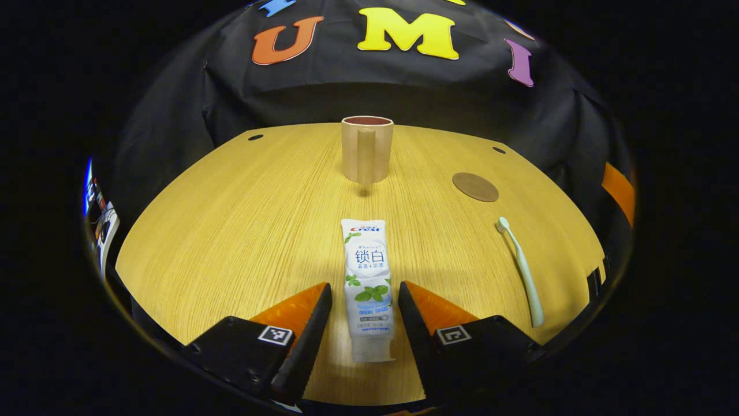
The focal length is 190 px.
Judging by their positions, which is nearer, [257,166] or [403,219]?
[403,219]

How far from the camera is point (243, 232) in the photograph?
19.1cm

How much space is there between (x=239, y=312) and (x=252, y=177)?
0.266 meters

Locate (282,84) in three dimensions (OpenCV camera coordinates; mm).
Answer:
(-297, -506, 445)

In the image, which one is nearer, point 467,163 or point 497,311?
point 497,311

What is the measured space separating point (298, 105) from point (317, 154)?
0.355 meters

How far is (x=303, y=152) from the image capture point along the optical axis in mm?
373

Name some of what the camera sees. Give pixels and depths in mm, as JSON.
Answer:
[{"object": "toothpaste", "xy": [367, 282], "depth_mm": 142}, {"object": "tabletop", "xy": [242, 231], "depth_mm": 192}]

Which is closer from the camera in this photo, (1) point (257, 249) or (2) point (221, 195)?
(1) point (257, 249)

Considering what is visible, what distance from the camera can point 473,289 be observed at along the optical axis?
0.148m

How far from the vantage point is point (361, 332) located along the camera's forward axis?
0.365ft

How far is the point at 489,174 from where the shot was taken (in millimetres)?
337

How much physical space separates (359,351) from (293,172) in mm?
309

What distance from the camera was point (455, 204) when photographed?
0.818 feet

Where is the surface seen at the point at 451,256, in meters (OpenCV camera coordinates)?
(0.091, 0.055, 0.180)

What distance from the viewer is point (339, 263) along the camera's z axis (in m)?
0.172

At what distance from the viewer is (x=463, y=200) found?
25.9cm

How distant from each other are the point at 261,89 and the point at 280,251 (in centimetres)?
67.6
